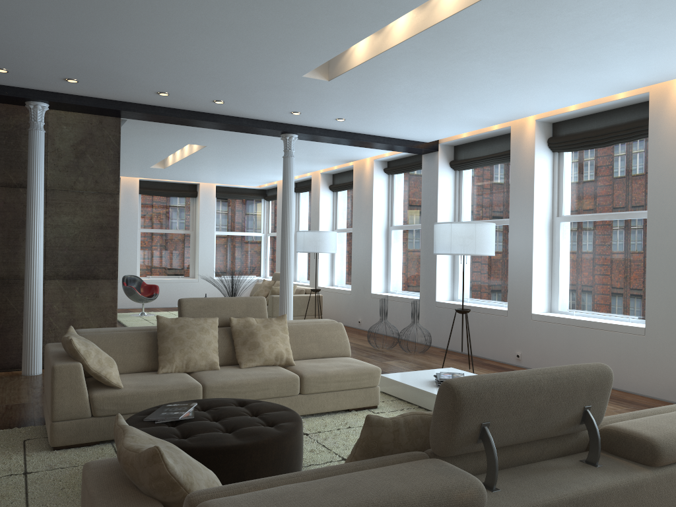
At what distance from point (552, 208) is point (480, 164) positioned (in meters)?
1.39

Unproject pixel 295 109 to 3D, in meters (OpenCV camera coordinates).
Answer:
(-0.49, -1.65, 6.72)

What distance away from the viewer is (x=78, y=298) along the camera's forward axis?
670cm

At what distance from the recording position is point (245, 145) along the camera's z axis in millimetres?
9050

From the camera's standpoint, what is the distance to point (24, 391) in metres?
5.51

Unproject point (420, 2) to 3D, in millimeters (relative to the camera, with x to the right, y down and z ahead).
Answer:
(538, -1638, 3829)

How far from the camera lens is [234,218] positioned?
1501 centimetres

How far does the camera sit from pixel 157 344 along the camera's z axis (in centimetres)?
471

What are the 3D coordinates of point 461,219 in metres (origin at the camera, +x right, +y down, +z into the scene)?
(1.83, -0.51, 8.72)

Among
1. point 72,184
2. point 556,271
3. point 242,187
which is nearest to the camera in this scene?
point 72,184

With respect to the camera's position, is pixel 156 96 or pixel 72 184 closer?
pixel 156 96

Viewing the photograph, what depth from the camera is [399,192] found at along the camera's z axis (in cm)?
1015

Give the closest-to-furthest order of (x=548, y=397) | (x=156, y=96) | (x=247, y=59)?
(x=548, y=397), (x=247, y=59), (x=156, y=96)

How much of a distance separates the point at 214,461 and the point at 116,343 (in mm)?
1984

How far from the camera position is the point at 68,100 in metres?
6.24

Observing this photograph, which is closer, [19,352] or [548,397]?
[548,397]

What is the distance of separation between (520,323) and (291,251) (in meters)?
3.02

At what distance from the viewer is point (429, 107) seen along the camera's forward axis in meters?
6.51

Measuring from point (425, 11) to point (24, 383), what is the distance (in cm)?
507

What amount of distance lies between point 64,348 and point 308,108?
3.82 metres

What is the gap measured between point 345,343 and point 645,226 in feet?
11.2

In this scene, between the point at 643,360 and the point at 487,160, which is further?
the point at 487,160

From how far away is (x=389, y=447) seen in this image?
1958 millimetres
